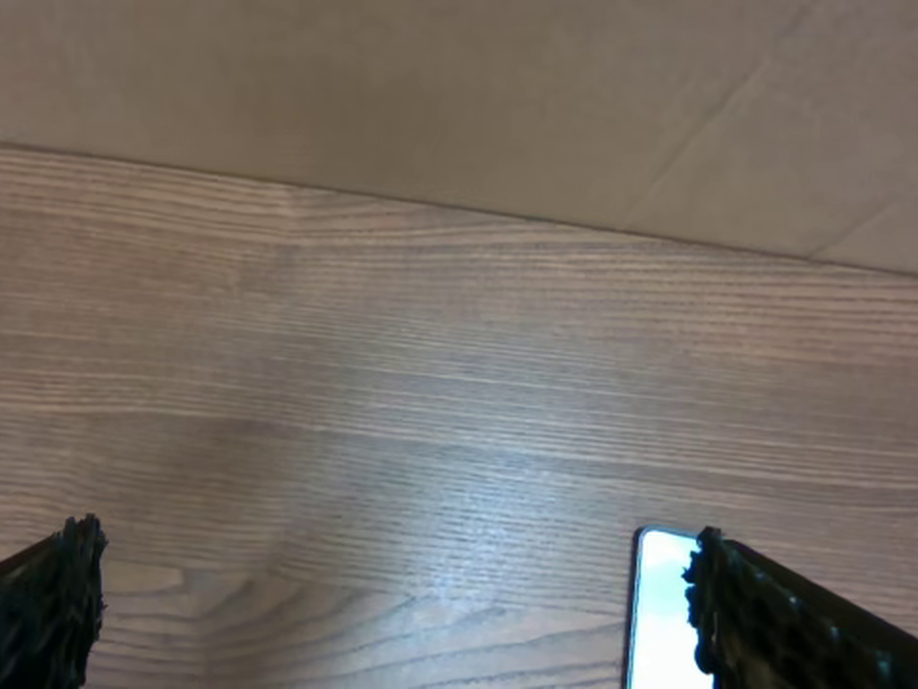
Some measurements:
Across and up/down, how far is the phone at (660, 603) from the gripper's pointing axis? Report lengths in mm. right: 152 millimeters, down: 226 millimeters
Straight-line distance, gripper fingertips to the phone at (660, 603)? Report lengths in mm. 333 millimeters
